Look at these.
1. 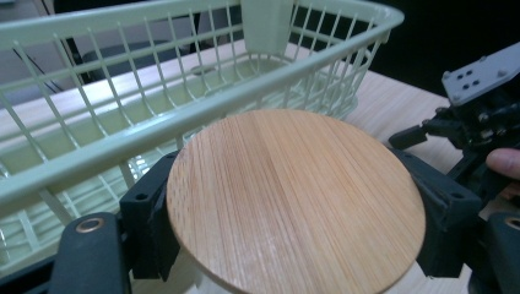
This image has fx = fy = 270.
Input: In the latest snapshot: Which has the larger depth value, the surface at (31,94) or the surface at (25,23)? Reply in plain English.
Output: Seen from the camera, of the surface at (31,94) and the surface at (25,23) the further one is the surface at (31,94).
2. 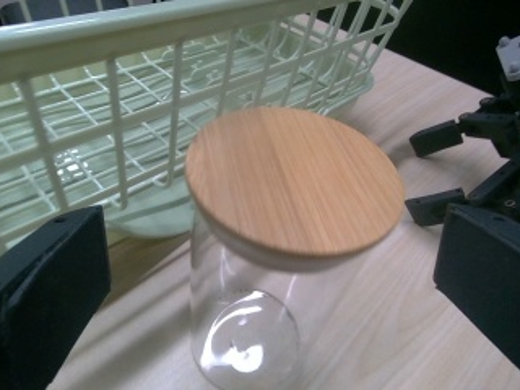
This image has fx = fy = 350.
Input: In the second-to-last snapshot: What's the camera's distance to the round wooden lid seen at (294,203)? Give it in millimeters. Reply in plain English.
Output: The camera sees the round wooden lid seen at (294,203) at a depth of 70 millimetres.
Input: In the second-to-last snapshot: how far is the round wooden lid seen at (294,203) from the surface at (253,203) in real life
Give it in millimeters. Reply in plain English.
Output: The Euclidean distance from the surface at (253,203) to the round wooden lid seen at (294,203) measures 11 millimetres.
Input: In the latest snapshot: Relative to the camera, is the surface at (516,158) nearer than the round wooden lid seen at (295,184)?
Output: Nope.
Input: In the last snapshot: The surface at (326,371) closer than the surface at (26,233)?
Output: Nope.
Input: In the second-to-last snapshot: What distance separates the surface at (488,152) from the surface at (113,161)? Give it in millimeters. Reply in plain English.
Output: The distance from the surface at (488,152) to the surface at (113,161) is 291 millimetres.
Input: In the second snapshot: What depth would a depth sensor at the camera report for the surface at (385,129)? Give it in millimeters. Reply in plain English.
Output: The distance from the camera to the surface at (385,129) comes out to 372 millimetres.
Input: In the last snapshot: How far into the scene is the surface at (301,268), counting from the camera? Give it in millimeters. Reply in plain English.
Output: The distance from the camera to the surface at (301,268) is 95 millimetres.
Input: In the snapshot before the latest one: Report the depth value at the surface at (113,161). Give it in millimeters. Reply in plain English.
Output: The distance between the lens and the surface at (113,161) is 116 millimetres.
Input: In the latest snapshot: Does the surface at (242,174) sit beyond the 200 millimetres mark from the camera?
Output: Nope.
